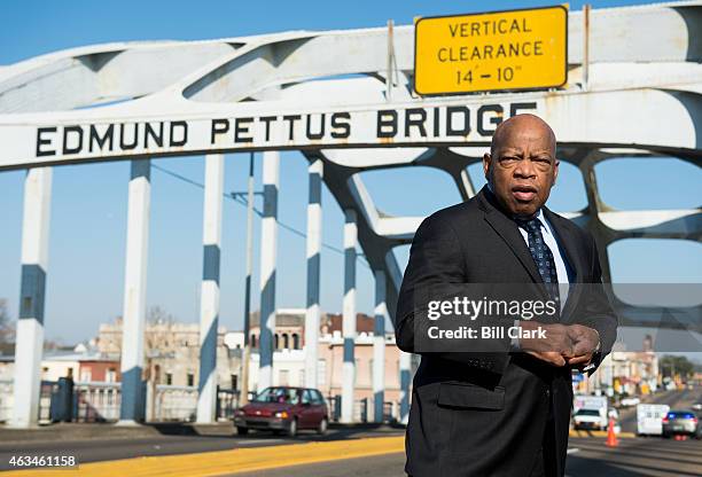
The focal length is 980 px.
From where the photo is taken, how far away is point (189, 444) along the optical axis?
675 inches

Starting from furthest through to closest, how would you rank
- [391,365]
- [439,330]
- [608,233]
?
[391,365], [608,233], [439,330]

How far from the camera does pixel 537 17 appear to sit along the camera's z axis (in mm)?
14531

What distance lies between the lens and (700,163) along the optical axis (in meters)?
26.8

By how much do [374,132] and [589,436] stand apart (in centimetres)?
2126

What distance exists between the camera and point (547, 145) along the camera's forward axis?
95.4 inches

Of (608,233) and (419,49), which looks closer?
(419,49)

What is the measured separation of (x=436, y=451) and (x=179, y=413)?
30391 millimetres

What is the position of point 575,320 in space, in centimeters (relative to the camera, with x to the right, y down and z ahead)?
(55, 20, 240)

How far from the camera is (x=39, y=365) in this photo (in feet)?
67.8

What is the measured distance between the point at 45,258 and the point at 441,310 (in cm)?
1936

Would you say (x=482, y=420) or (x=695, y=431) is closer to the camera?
(x=482, y=420)

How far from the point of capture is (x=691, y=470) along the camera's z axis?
1509cm

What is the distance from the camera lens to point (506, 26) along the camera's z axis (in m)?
14.6

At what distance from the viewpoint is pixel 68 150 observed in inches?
614

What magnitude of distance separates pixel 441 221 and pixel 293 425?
75.9ft

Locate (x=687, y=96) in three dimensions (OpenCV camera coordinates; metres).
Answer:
(4.59, -1.93, 13.40)

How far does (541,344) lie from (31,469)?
807 cm

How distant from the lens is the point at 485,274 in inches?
91.1

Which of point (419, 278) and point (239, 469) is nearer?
point (419, 278)

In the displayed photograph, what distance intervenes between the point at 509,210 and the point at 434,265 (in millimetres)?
294

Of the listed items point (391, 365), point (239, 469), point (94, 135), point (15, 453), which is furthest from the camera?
point (391, 365)

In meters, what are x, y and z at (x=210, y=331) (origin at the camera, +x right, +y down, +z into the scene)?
(-3.63, 2.42, 25.42)
